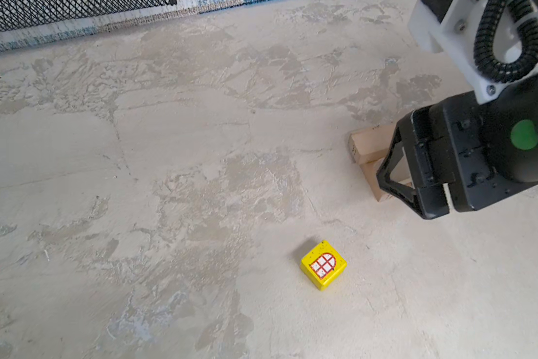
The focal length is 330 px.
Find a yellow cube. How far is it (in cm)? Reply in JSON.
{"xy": [323, 264], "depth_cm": 28.0}
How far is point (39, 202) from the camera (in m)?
0.317
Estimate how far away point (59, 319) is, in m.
0.274
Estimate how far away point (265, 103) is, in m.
0.377
